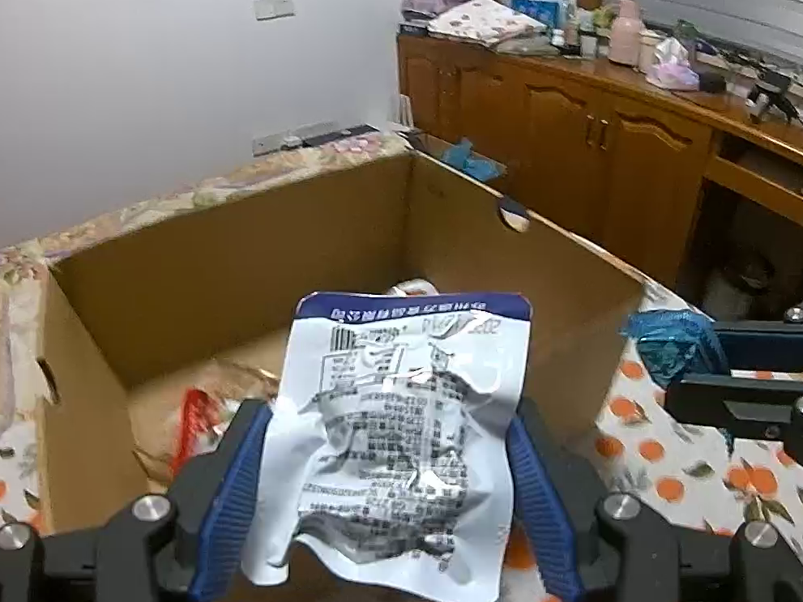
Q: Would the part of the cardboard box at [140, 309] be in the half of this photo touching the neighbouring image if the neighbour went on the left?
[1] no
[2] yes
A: 2
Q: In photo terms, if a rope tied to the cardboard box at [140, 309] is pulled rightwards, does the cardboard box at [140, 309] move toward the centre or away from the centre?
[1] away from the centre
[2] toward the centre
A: 2
